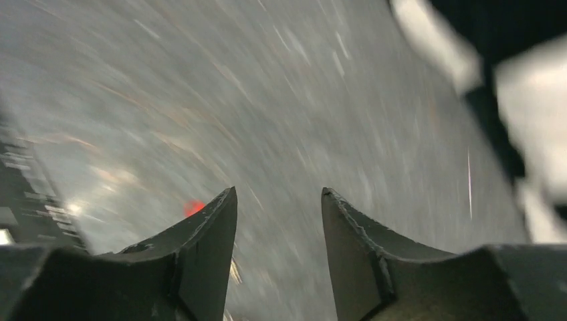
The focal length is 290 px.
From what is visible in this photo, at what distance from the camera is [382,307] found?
0.062 meters

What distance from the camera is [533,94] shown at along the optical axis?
0.293 meters

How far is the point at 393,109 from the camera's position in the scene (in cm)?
35.4

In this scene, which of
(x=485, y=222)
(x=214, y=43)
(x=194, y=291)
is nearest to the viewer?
(x=194, y=291)

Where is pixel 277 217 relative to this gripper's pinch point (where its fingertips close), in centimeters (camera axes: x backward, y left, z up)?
(-15.8, 0.3, -4.2)

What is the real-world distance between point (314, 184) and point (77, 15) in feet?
1.022

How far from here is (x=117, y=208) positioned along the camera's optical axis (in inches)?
11.09

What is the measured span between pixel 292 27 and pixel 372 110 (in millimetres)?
140

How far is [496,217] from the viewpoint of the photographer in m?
0.355

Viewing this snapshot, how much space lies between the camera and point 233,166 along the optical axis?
1.011 feet

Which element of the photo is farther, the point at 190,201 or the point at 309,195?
the point at 309,195

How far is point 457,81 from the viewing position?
366 mm

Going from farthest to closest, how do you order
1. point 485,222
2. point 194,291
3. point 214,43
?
point 485,222, point 214,43, point 194,291

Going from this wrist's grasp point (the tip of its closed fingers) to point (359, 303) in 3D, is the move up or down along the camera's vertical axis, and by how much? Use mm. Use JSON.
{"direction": "down", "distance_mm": 22}

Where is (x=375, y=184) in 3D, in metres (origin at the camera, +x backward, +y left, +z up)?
(-0.333, -0.108, -0.026)

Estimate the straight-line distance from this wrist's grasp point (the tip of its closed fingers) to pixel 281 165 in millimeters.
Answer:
169

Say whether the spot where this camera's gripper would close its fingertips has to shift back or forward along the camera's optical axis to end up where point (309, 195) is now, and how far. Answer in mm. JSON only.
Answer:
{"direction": "forward", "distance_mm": 168}

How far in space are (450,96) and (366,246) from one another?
14.59 inches

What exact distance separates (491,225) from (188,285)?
0.400 m

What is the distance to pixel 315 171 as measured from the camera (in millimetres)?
323

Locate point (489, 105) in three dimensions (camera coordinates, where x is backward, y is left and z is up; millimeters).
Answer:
(-344, -248, 67)

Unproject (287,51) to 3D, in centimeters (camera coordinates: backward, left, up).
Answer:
(-34.1, -0.6, 12.9)

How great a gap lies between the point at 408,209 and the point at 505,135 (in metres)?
0.148

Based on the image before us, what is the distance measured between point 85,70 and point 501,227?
51.0cm

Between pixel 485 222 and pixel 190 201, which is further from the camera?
pixel 485 222

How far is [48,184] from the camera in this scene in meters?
0.274
